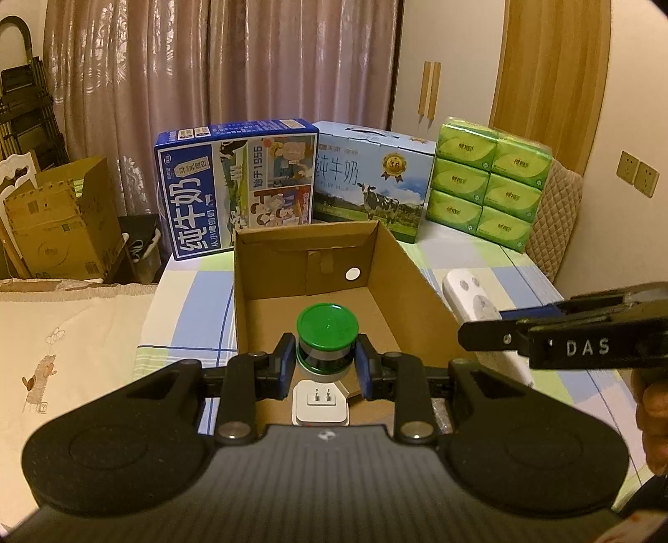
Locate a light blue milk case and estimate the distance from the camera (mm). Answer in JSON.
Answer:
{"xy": [376, 180], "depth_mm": 590}

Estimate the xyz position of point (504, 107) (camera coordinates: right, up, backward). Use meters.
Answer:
(0.473, 0.418, -0.653)

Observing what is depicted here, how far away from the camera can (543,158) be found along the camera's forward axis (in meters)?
0.511

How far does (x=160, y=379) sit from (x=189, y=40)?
1.558 meters

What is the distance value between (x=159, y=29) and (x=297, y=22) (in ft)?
2.141

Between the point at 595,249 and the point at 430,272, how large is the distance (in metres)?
0.779

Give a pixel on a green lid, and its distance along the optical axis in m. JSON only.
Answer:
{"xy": [328, 332], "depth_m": 0.140}

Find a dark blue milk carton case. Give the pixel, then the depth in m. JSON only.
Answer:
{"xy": [238, 188], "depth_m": 0.507}

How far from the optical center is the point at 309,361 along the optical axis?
142mm

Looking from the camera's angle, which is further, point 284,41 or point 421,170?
point 284,41

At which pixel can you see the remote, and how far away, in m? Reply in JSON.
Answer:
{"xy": [472, 299], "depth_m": 0.191}

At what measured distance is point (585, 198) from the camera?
815 millimetres

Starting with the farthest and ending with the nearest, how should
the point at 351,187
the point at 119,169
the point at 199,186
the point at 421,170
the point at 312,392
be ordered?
1. the point at 119,169
2. the point at 351,187
3. the point at 421,170
4. the point at 199,186
5. the point at 312,392

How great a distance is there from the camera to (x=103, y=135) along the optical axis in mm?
1215

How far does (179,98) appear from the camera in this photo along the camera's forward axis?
1214 millimetres

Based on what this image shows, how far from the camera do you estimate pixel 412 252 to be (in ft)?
2.030

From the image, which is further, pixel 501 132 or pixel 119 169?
pixel 119 169

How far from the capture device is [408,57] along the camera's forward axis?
3.608 ft

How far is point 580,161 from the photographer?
0.769 meters

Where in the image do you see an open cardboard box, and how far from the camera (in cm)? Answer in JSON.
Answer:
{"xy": [422, 288], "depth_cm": 35.1}

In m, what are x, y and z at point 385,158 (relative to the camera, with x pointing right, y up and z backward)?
(0.111, 0.201, -0.558)

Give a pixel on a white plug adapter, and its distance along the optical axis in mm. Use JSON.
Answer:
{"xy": [320, 403], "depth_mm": 314}

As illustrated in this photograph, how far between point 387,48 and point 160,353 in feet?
4.894
